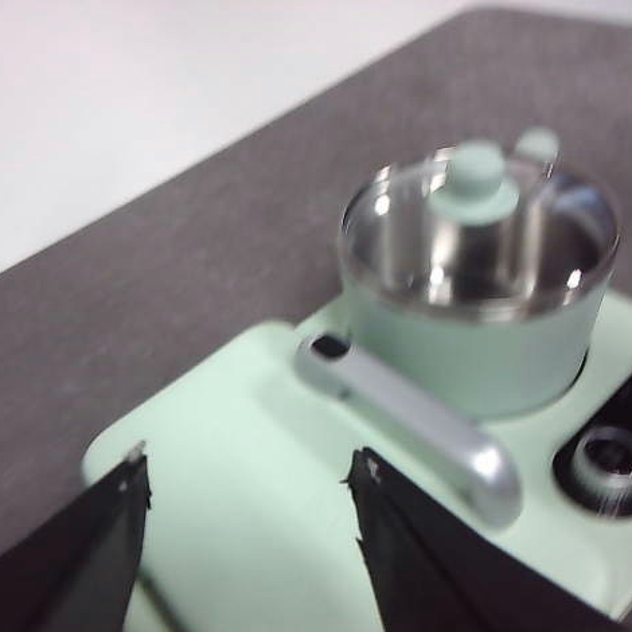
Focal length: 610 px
Side offset from my fingertips to the lid near 436,254? Approximately 13.3 centimeters right.
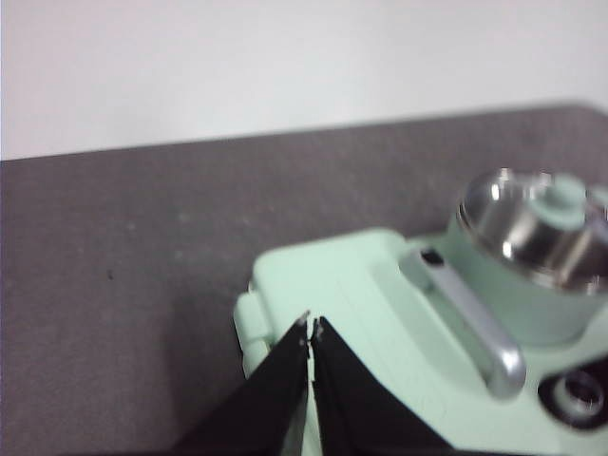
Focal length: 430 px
Side offset from my fingertips to the lid? Approximately 21.2 centimeters right.
